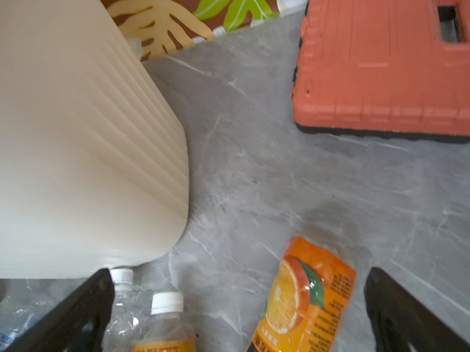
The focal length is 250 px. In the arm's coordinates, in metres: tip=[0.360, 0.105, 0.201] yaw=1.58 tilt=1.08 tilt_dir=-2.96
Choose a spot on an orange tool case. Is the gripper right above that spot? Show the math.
Orange tool case: pixel (381, 75)
Going straight down, the gripper lands at: (285, 302)
Gap right in the image ≈ 0.124 m
Gap up in the image ≈ 0.195 m
Image right, in the arm's axes = (cos(yaw), sin(yaw)) = (cos(1.58), sin(1.58)) = (-0.009, 1.000)
Image up, in the arm's axes = (-sin(yaw), cos(yaw)) = (-1.000, -0.009)
Move = gap right * image right + gap up * image up = 0.124 * (-0.009, 1.000) + 0.195 * (-1.000, -0.009) = (-0.196, 0.122) m
New position = tip + move = (0.360, 0.105) + (-0.196, 0.122) = (0.164, 0.227) m
Distance to move = sqrt((-0.196)^2 + 0.122^2) = 0.231 m
Lined up (within 0.02 m)? 0.231 >= 0.02, so no
